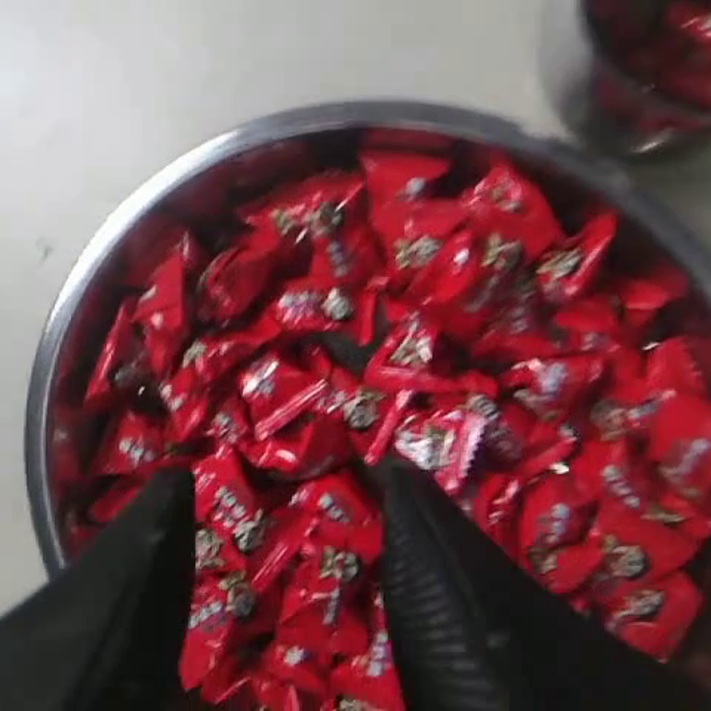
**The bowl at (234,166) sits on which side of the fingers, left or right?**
Left.

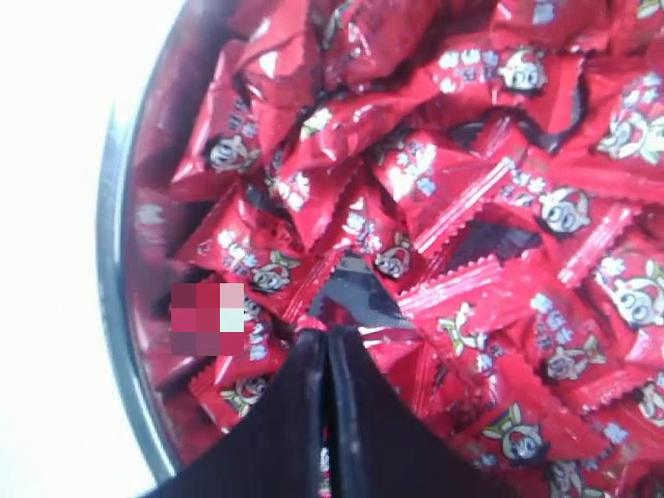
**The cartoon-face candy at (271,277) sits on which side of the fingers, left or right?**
Left.

